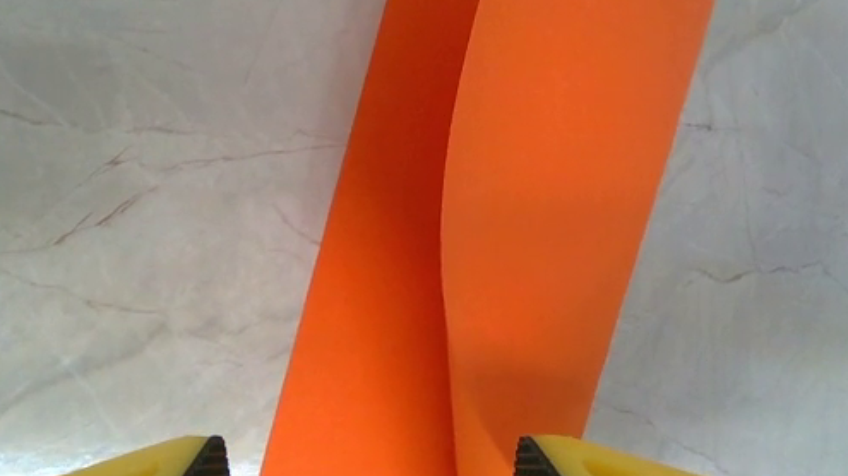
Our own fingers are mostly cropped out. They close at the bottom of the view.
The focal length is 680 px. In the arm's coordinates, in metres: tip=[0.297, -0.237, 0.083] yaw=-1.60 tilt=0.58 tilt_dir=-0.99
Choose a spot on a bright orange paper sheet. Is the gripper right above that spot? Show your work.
Bright orange paper sheet: pixel (490, 209)
Spot straight below the gripper: (230, 340)
Error right in the picture ≈ 0.067 m
Error up in the picture ≈ 0.025 m
Picture right, in the arm's axes = (cos(yaw), sin(yaw)) = (cos(-1.60), sin(-1.60)) = (-0.029, -1.000)
Picture up, in the arm's axes = (-sin(yaw), cos(yaw)) = (1.000, -0.029)
Move = error right × picture right + error up × picture up = 0.067 × (-0.029, -1.000) + 0.025 × (1.000, -0.029) = (0.023, -0.068) m
Target = tip + move = (0.297, -0.237) + (0.023, -0.068) = (0.320, -0.305) m
Distance to move = √(0.023² + (-0.068)²) = 0.072 m
Lined up (within 0.02 m)? 0.072 ≥ 0.02, so no
